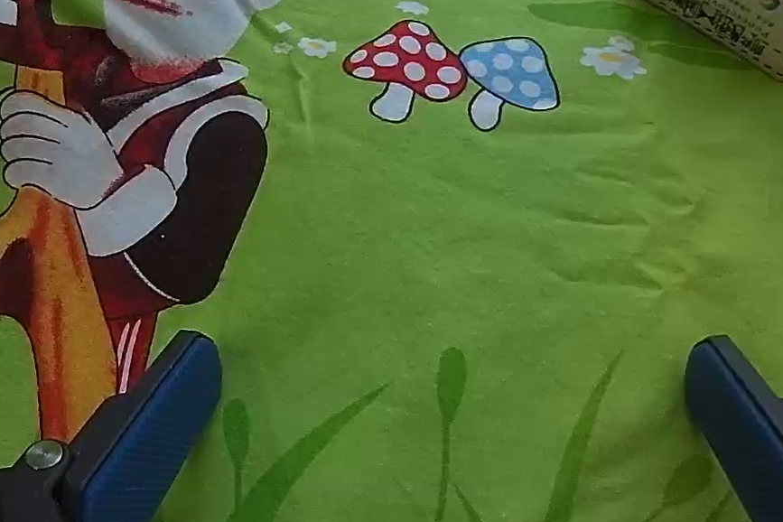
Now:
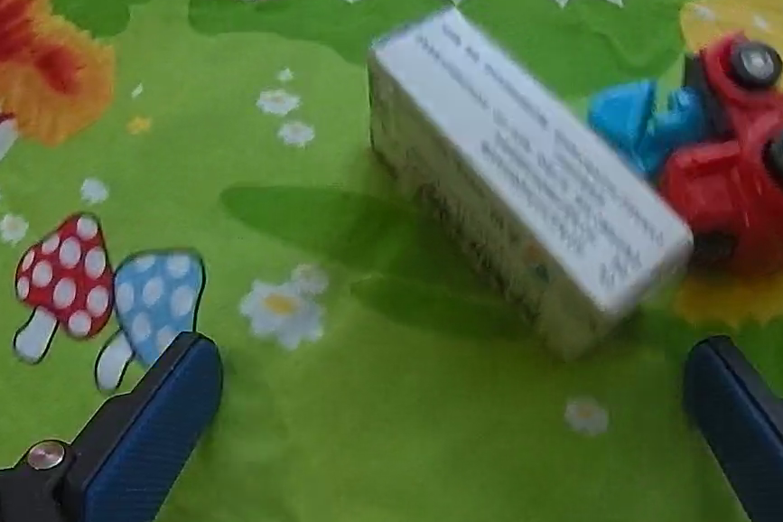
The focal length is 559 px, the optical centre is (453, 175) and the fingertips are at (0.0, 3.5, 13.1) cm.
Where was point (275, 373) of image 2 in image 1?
[627, 92]
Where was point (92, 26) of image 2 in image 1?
out of view
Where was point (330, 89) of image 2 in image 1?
out of view
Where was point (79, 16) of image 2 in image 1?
out of view
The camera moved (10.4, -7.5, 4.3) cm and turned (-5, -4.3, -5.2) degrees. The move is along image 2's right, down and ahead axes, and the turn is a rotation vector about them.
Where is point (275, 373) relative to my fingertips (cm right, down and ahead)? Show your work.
Match in image 1: (627, 92)
Lens distortion: significant, but it mostly cancels in the depth
Without the rotation = (627, 92) rotated by (5, 4.3, 5.2) degrees = (687, 57)
Parallax in x = 687 - 275 = 412 px
Pixels from centre = 687 - 453 = 234 px
Depth = (focal length * move right - pixels from centre * move ahead) / parallax = (559 * 10.4 - 234 * 4.3) / 412 = (5813.6 - 1006.2) / 412 = 4807.4 / 412 = 11.7 cm
Right of the camera ≈ -4.0 cm
Down from the camera ≈ 4.5 cm
From the fingertips = (right, down, depth) - fingertips = (-4.0, 4.5, 11.7) - (0.0, 3.5, 13.1) = (-4.0, 1.0, -1.4) cm
Would the fingertips close on that exact spot? maybe
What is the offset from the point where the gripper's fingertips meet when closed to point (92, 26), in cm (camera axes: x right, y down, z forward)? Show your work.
Match in image 1: out of view, so can't triangulate
Depth by eye ≈ 16.0 cm
Right of the camera ≈ -12.6 cm
Down from the camera ≈ -5.2 cm
From the fingertips = (right, down, depth) - fingertips = (-12.6, -5.2, 16.0) - (0.0, 3.5, 13.1) = (-12.6, -8.7, 2.9) cm
Would the fingertips close on that exact spot? no
